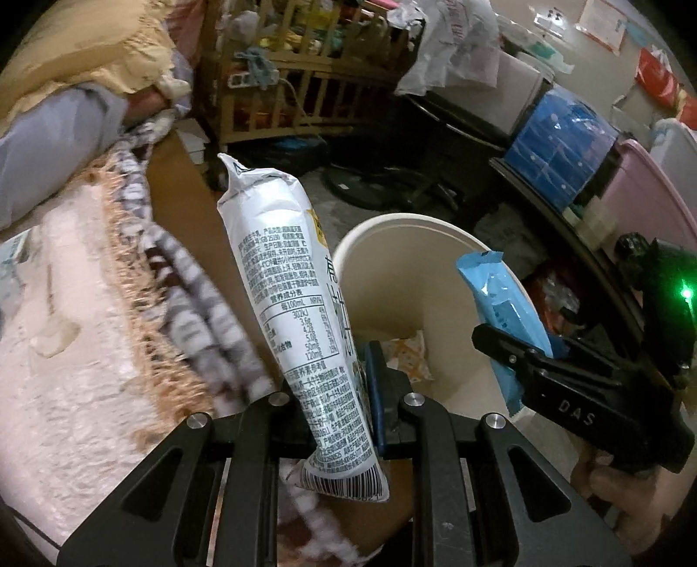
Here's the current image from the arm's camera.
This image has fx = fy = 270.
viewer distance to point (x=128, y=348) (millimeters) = 130
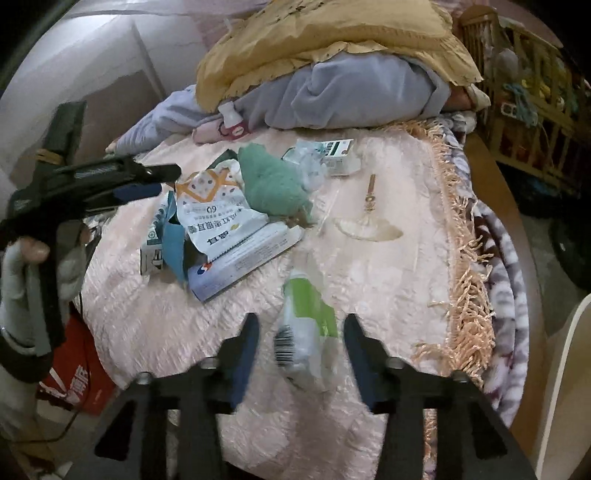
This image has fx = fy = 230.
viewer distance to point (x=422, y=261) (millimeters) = 165
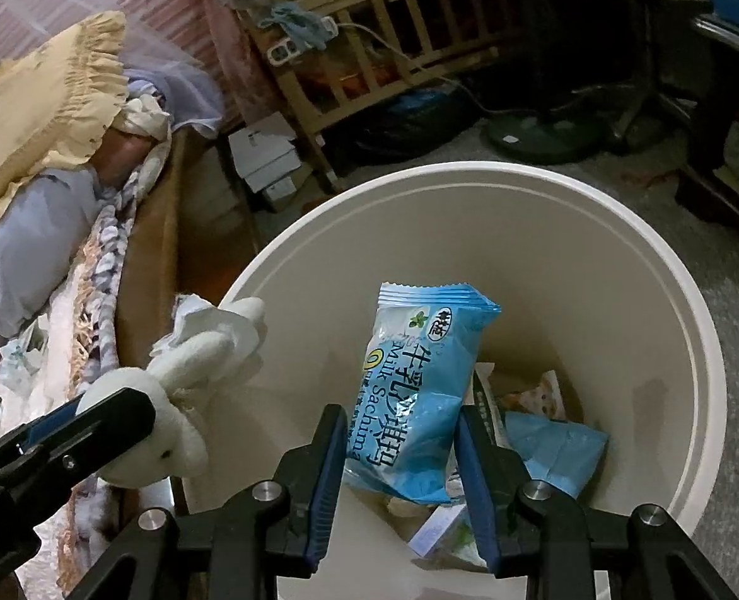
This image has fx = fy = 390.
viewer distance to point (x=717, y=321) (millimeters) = 478
